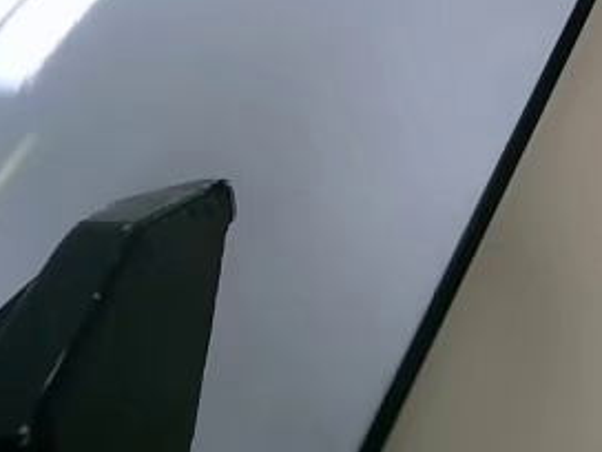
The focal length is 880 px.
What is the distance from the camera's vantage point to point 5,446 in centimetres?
6.5

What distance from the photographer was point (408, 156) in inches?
7.11

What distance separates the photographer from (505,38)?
0.642ft

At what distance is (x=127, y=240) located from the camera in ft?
0.257

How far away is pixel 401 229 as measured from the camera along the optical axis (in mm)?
177

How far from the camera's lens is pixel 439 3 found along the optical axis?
18.9cm

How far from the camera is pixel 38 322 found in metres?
0.071

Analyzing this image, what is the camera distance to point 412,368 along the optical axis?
172 millimetres

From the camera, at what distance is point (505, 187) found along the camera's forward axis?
19.2cm
